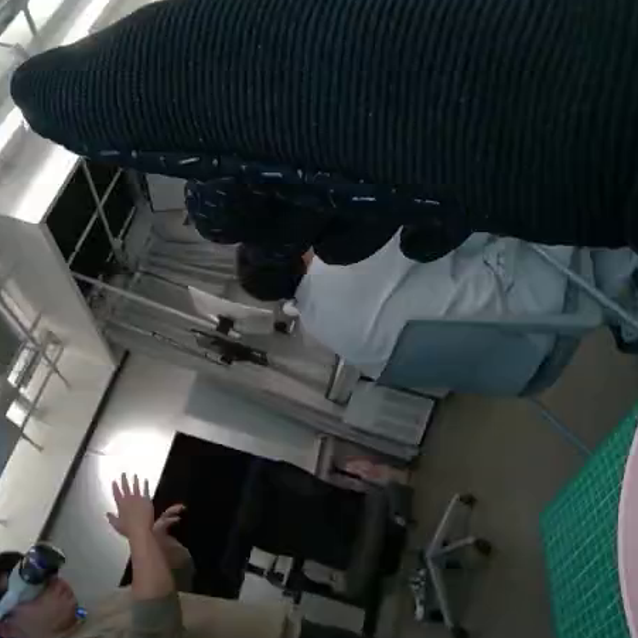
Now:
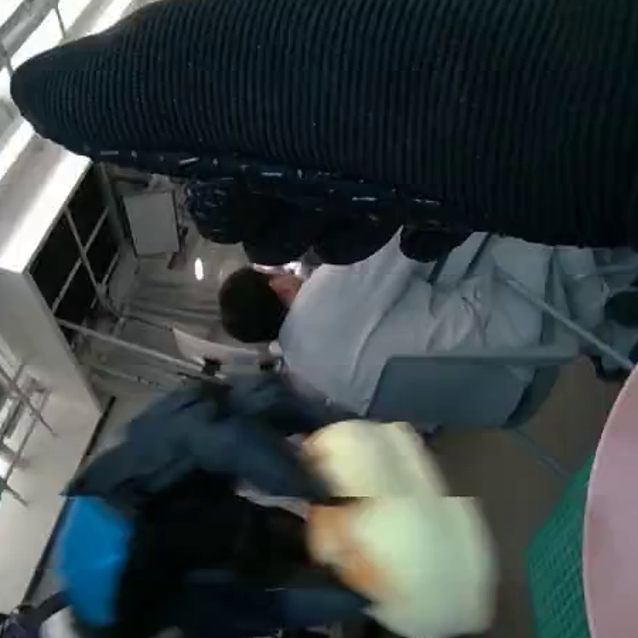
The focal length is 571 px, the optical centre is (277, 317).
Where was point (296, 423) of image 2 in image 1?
moved
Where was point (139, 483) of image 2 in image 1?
moved
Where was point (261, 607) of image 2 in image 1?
moved
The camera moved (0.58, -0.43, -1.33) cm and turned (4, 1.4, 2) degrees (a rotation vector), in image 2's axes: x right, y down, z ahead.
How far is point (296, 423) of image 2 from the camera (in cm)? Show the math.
Same point in image 1: it moved, so can't triangulate
Depth by eye ≈ 20.7 cm
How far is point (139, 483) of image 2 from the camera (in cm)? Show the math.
Same point in image 1: it moved, so can't triangulate
Depth by eye ≈ 19.7 cm
